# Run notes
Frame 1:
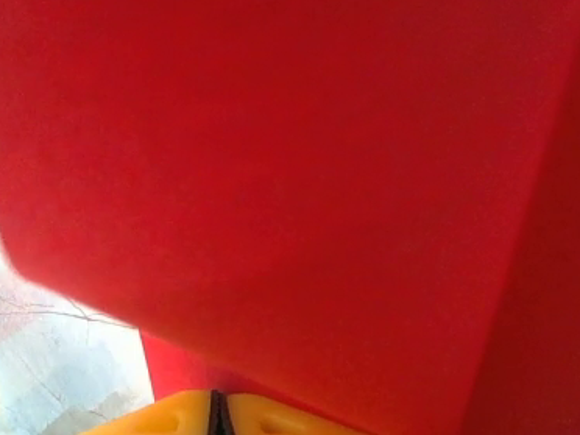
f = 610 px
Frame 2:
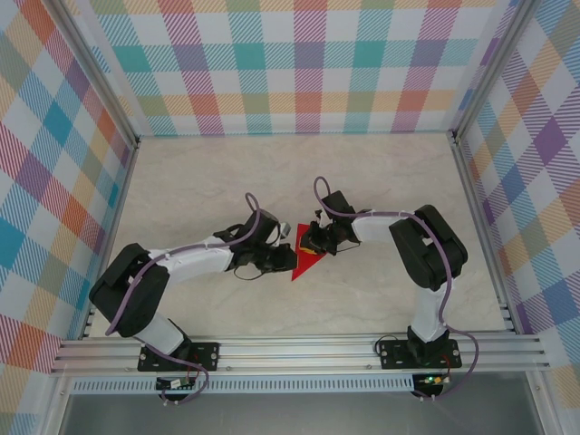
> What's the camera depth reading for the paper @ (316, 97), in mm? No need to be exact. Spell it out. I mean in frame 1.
Sixty-two millimetres.
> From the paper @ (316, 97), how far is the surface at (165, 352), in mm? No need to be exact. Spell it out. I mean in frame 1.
Fifty-six millimetres.
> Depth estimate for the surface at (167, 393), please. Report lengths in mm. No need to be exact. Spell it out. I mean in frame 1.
One hundred five millimetres.
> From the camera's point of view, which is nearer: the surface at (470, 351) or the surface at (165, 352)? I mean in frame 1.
The surface at (470, 351).
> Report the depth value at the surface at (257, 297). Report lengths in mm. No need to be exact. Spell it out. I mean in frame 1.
Eighty millimetres.
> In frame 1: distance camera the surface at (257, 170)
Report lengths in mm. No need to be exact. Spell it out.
Seventy-one millimetres.
